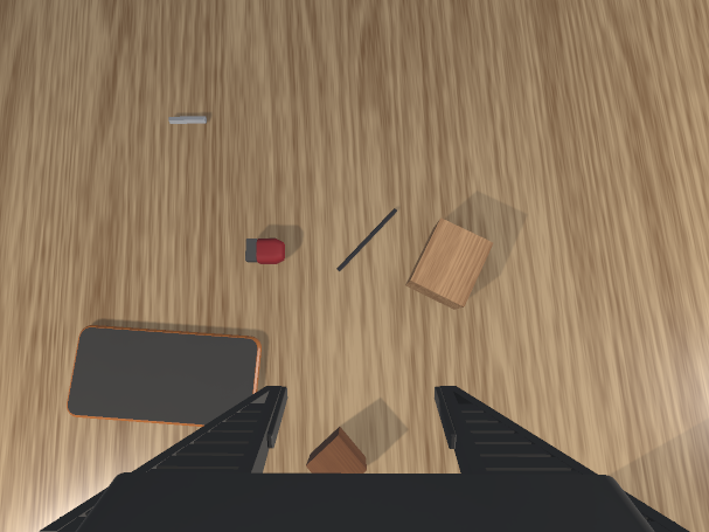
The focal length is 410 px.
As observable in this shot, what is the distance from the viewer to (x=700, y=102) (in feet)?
1.23

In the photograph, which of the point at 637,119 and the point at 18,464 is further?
the point at 637,119

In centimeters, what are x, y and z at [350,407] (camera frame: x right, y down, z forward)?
(-0.3, 11.5, 33.0)

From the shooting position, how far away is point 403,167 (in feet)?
1.20

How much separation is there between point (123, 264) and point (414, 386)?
0.886ft

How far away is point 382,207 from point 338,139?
7.6 cm

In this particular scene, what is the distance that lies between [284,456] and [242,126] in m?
0.29

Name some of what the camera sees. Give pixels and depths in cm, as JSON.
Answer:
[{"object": "block", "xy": [450, 264], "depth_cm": 31.7}, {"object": "phone", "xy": [161, 374], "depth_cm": 32.7}, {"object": "cube", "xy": [336, 456], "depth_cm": 29.4}, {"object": "plug", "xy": [264, 250], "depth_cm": 33.3}]

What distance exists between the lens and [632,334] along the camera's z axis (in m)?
0.34

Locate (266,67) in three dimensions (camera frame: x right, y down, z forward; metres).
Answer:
(-0.083, -0.188, 0.383)

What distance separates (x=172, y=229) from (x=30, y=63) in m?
0.22

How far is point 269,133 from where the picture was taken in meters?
0.37

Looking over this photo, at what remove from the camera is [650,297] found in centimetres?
34.6

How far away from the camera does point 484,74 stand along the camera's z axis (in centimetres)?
38.1

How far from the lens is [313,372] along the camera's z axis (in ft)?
1.10

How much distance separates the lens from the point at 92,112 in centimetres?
37.5

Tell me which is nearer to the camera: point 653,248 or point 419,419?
point 419,419
